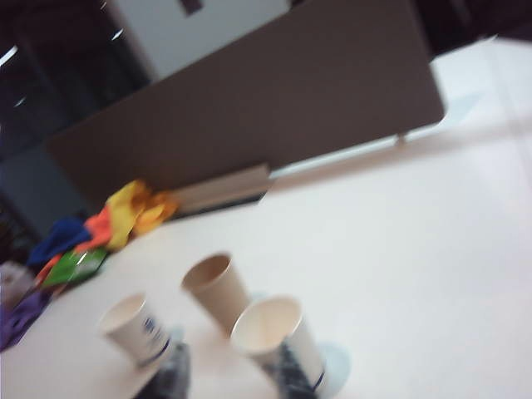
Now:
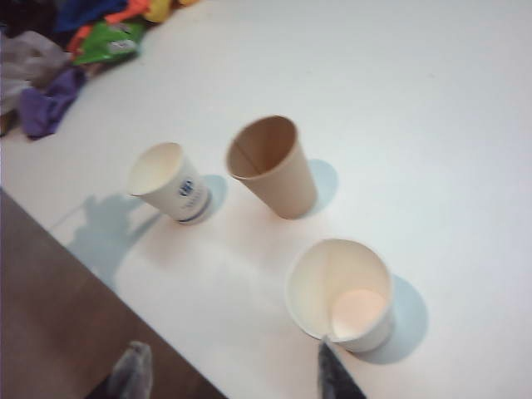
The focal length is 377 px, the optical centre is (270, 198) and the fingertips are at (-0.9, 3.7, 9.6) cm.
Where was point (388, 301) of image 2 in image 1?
[302, 314]
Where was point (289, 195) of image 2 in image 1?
[230, 307]
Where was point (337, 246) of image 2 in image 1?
[267, 307]
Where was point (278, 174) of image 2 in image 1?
[220, 282]
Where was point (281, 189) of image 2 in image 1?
[223, 300]
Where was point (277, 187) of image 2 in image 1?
[220, 296]
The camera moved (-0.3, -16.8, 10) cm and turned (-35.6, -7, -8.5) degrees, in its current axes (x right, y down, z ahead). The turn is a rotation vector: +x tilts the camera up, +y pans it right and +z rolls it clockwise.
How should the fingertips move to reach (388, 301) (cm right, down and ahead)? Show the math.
In image 1: (302, 314)
Lens distortion: small
With the camera's turn undone = (302, 314) rotated by (35.6, 7, 8.5) degrees = (351, 80)
Disparity in y = 80 − 301 = -221 px
Pixels from centre = 80 − 198 = -118 px
Depth = (focal length × move down − pixels from centre × move ahead) / disparity = (377 × (-16.8) − (-118) × 10) / (-221) = (-6333.6 − (-1180)) / (-221) = -5153.6 / (-221) = 23.3 cm
Right of the camera = (x − centre x) × depth / focal length = (388 − 270) × 23.3 / 377 = 7.3 cm
Down from the camera = (y − centre y) × depth / focal length = (301 − 198) × 23.3 / 377 = 6.4 cm
Offset = (right, down, depth) − fingertips = (7.3, 6.4, 23.3) − (-0.9, 3.7, 9.6) = (8.2, 2.7, 13.7) cm
Between the fingers? no
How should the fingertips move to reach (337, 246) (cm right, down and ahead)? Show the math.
In image 1: (267, 307)
Lens distortion: small
With the camera's turn undone = (267, 307) rotated by (35.6, 7, 8.5) degrees = (317, 67)
Disparity in y = 67 − 246 = -179 px
Pixels from centre = 67 − 198 = -131 px
Depth = (focal length × move down − pixels from centre × move ahead) / disparity = (377 × (-16.8) − (-131) × 10) / (-179) = (-6333.6 − (-1310)) / (-179) = -5023.6 / (-179) = 28.1 cm
Right of the camera = (x − centre x) × depth / focal length = (337 − 270) × 28.1 / 377 = 5.0 cm
Down from the camera = (y − centre y) × depth / focal length = (246 − 198) × 28.1 / 377 = 3.6 cm
Offset = (right, down, depth) − fingertips = (5.0, 3.6, 28.1) − (-0.9, 3.7, 9.6) = (5.9, -0.1, 18.5) cm
Between the fingers? no
